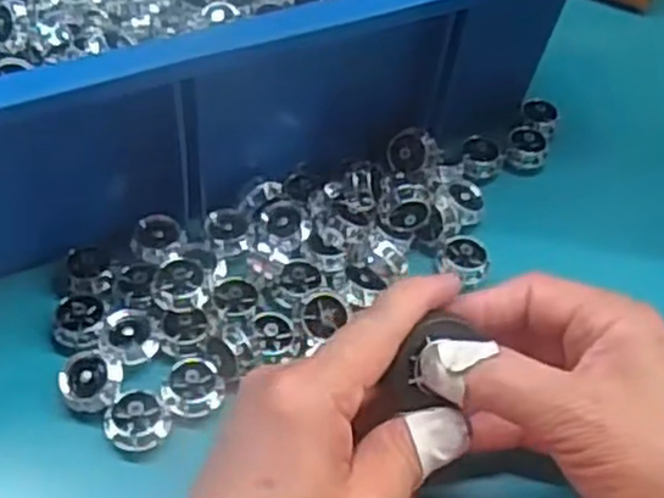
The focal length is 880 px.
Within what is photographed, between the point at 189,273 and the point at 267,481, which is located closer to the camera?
the point at 267,481

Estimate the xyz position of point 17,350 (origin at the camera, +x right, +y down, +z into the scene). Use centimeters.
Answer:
(-14.9, 4.8, 41.5)

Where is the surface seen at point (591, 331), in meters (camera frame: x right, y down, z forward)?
(0.090, 0.029, 0.306)

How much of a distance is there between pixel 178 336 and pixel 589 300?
0.548 feet

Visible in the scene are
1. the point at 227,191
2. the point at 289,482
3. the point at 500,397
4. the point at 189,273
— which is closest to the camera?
the point at 289,482

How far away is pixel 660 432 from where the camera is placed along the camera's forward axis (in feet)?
0.89

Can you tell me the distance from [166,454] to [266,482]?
99mm

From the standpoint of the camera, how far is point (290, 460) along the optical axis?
262 millimetres

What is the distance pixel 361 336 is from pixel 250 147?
0.17m

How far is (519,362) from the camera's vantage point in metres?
0.29

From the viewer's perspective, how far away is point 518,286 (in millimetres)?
325

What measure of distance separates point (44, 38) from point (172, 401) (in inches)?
7.72

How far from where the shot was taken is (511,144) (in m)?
0.46

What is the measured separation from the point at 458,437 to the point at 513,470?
0.211 ft

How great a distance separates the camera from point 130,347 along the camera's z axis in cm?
36.3

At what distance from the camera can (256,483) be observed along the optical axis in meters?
0.26

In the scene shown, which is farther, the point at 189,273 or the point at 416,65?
the point at 416,65

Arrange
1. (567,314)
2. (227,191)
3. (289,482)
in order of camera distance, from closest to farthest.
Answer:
1. (289,482)
2. (567,314)
3. (227,191)

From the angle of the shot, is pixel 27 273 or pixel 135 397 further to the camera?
pixel 27 273

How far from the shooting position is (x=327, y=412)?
27.3 cm

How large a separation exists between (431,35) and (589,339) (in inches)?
7.04

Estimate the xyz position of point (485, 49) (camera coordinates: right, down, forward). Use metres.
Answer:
(0.073, -0.095, 0.418)

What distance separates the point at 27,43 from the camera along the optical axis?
422 mm
